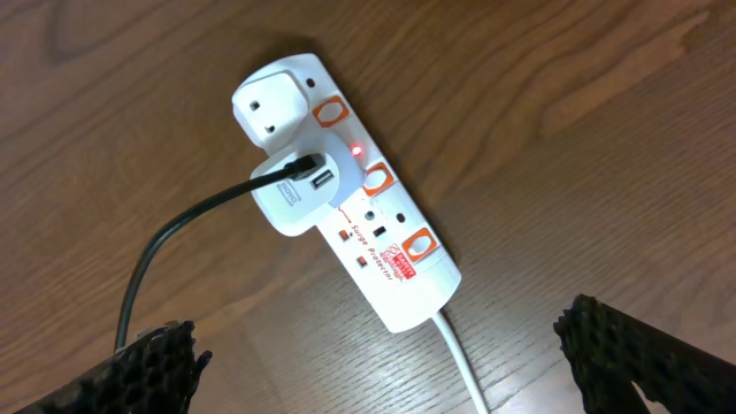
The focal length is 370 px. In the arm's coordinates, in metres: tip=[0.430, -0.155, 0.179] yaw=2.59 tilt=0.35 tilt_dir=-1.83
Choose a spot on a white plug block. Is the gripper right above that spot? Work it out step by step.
White plug block: at (380, 235)
Where the gripper would land: (390, 234)
Gap right in the image ≈ -0.008 m
Gap up in the image ≈ -0.001 m
Image right, in the arm's axes = (cos(yaw), sin(yaw)) = (cos(2.59), sin(2.59)) = (-0.852, 0.524)
Image up, in the arm's axes = (-sin(yaw), cos(yaw)) = (-0.524, -0.852)
Move = gap right * image right + gap up * image up = -0.008 * (-0.852, 0.524) + (-0.001) * (-0.524, -0.852) = (0.007, -0.003) m
Goal = tip + move = (0.430, -0.155) + (0.007, -0.003) = (0.437, -0.158) m
Distance to move = sqrt(0.007^2 + (-0.003)^2) = 0.008 m
Lined up (within 0.02 m)? 0.008 < 0.02, so yes
